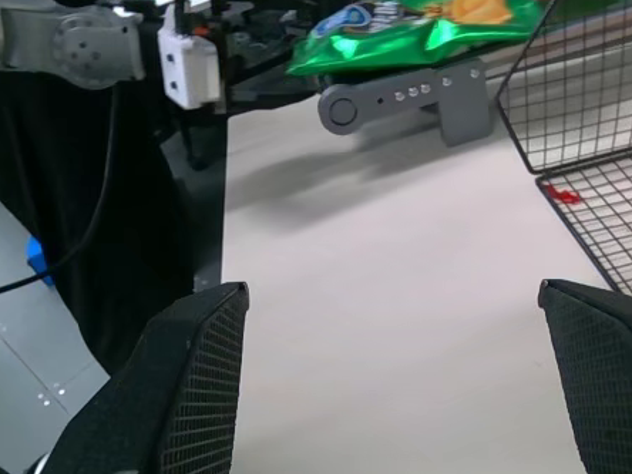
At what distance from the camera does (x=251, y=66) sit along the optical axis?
0.446 metres

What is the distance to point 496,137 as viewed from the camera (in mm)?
478

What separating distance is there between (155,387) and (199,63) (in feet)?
1.217

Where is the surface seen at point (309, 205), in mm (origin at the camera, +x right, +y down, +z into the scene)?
(-4, -26, 472)

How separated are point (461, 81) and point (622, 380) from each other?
420mm

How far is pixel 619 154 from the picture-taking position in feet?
1.333

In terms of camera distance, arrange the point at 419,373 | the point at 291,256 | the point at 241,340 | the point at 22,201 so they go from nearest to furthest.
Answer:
1. the point at 241,340
2. the point at 419,373
3. the point at 291,256
4. the point at 22,201

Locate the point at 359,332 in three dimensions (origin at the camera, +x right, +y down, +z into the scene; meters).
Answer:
(0.027, 0.057, 0.335)

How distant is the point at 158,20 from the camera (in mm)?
436

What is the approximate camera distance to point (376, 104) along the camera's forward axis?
0.460 meters

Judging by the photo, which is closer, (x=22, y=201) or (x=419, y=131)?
(x=419, y=131)

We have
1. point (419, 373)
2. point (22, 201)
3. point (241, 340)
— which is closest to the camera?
point (241, 340)

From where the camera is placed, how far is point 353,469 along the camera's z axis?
0.263 meters

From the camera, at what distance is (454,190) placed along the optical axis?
1.415 ft

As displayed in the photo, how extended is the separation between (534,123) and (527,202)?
12.2 cm

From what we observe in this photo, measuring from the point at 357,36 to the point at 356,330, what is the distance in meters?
0.249

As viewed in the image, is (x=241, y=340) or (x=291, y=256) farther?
(x=291, y=256)

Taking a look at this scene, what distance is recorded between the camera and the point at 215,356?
0.080 m

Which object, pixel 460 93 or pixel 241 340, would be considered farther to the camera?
pixel 460 93

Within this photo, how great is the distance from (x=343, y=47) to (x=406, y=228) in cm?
15.6

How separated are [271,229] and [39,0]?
23.4cm

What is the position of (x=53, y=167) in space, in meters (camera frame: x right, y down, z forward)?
(-0.364, -0.097, 0.810)

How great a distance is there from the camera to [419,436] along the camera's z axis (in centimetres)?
26.7
